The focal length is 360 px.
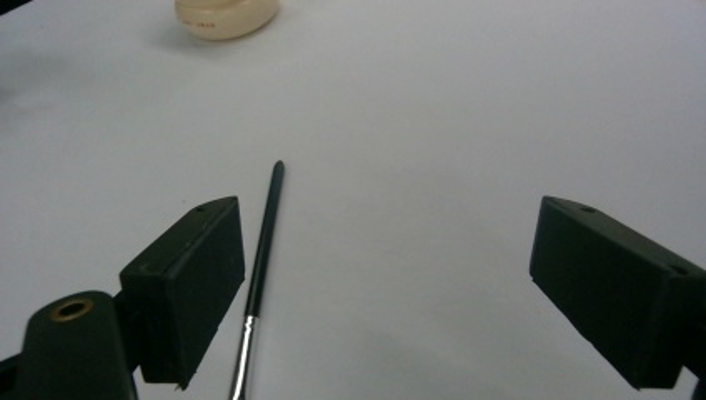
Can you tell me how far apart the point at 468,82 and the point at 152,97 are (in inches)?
10.20

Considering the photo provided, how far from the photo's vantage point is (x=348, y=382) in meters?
0.16

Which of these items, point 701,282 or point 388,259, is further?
point 388,259

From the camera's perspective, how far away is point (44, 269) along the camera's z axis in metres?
0.21

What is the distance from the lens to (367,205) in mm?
213

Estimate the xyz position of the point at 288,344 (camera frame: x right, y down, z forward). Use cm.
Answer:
(-3.0, 6.8, 17.1)

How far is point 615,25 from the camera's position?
28.8cm

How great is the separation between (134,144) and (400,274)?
0.729 feet

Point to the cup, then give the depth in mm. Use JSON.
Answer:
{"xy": [225, 19], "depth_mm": 325}

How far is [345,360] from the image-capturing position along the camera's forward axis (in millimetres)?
163

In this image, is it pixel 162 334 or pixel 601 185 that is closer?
pixel 162 334

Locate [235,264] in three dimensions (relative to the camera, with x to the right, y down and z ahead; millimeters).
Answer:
(-29, 16, 91)

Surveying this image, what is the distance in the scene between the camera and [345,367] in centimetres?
16.2

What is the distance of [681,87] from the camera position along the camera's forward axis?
0.24 meters

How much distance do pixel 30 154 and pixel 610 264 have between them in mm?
368

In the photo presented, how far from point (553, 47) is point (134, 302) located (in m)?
0.32

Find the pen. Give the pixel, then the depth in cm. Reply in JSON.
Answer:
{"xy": [260, 265], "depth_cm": 19.5}

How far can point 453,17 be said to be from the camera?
1.064ft

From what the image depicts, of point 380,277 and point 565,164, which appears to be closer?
point 380,277
